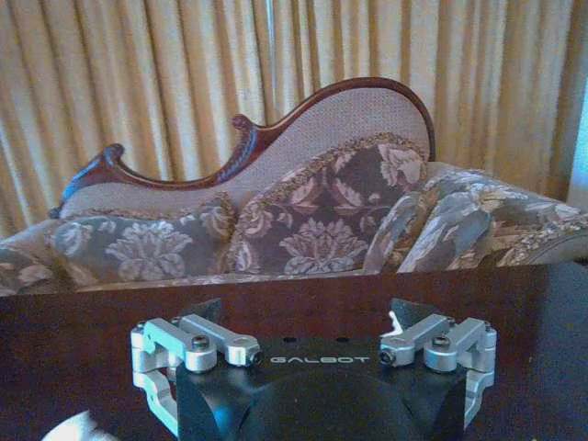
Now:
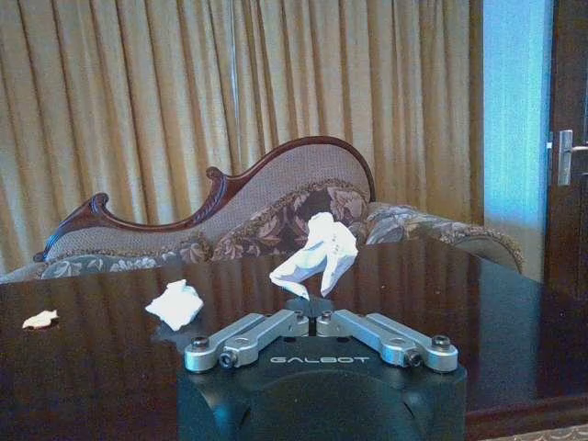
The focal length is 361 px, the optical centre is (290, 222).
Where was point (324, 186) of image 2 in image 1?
[375, 142]
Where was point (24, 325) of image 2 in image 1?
out of view
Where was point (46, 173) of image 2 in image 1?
[64, 118]
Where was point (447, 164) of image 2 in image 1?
[526, 114]
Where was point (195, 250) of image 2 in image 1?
[217, 214]
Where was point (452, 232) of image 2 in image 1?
[560, 223]
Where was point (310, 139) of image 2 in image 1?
[358, 80]
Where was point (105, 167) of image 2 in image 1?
[125, 112]
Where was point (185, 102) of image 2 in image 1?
[211, 34]
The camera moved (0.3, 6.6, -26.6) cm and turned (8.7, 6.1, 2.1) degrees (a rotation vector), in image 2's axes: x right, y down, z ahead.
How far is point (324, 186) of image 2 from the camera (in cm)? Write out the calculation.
Match in image 1: (375, 142)
Lens distortion: small
With the camera's turn undone = (375, 142) rotated by (-8.7, -6.1, -2.1) degrees = (332, 197)
Parallax in y = 197 − 186 = 11 px
Pixels from centre = 197 − 222 = -25 px
Depth = (focal length × move down − pixels from centre × move ahead) / parallax = (361 × 6.6 − (-25) × (-26.6)) / 11 = (2382.6 − 665) / 11 = 1717.6 / 11 = 156.1 cm
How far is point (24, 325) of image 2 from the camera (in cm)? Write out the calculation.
Match in image 1: out of view, so can't triangulate
Estimated depth ≈ 43.4 cm
